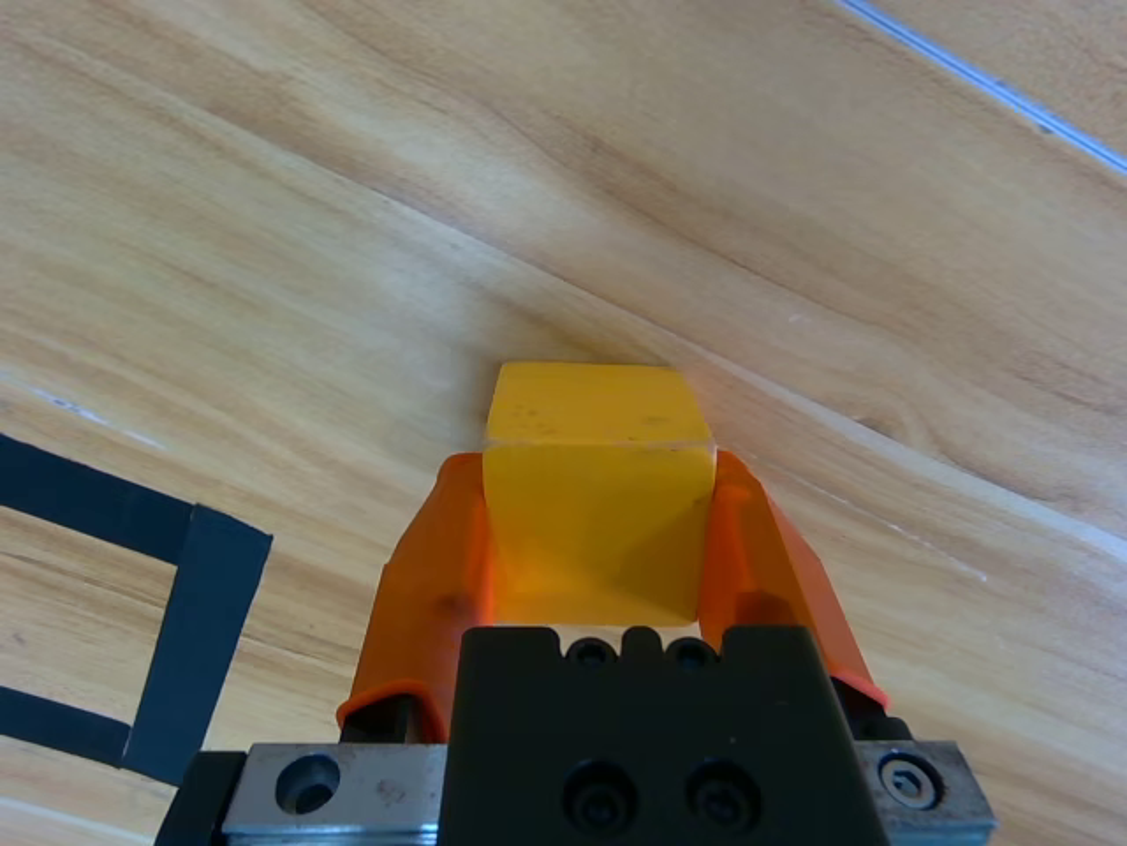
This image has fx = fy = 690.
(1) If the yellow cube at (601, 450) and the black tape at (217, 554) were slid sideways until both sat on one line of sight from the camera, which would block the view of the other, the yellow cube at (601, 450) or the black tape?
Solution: the yellow cube
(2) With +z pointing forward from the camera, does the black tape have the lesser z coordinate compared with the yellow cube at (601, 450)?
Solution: no
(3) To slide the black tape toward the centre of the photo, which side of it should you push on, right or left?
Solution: left
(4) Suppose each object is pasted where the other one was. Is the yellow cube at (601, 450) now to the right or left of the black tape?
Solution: left
